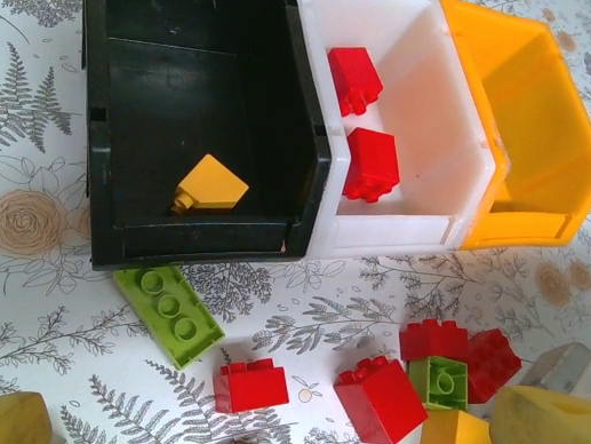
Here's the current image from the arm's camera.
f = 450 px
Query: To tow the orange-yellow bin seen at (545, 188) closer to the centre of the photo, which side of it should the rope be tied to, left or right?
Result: Left
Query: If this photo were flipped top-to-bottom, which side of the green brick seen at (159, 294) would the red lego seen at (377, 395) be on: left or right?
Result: Right
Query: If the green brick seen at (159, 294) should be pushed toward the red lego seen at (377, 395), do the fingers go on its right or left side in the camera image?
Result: Left
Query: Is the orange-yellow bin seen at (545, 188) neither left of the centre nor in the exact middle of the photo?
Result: Yes
